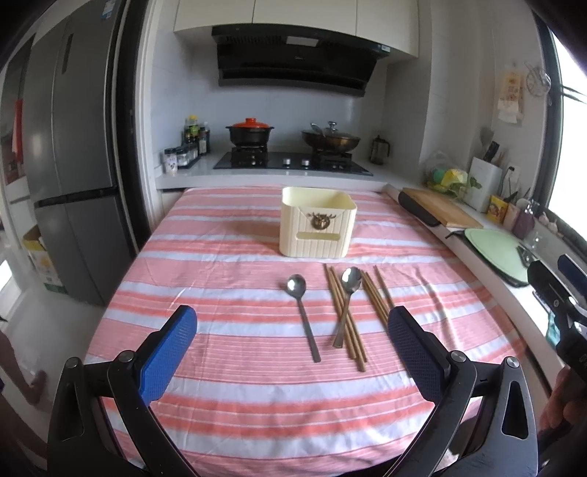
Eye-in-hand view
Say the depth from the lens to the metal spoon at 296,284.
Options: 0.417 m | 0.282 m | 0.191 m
0.417 m
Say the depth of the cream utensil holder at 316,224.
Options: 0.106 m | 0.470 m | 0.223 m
0.470 m
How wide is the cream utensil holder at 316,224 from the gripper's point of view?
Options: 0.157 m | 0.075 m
0.157 m
